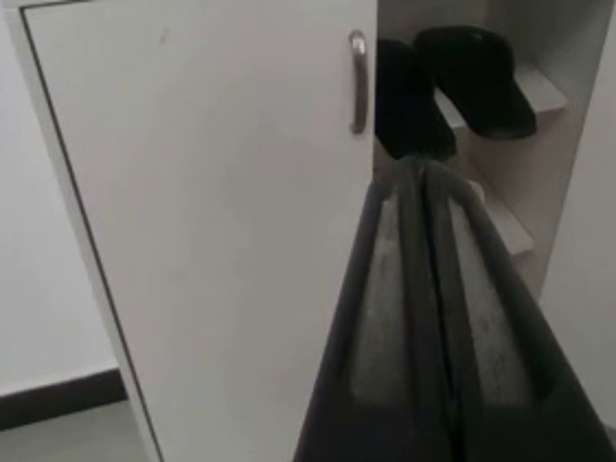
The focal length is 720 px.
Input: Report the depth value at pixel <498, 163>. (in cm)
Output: 99.3cm
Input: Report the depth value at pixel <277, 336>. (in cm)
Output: 83.3cm
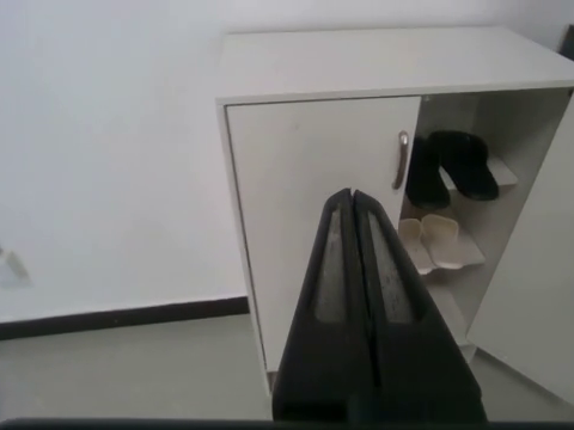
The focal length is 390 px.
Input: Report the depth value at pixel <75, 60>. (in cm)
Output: 74.1cm
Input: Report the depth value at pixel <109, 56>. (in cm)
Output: 74.1cm
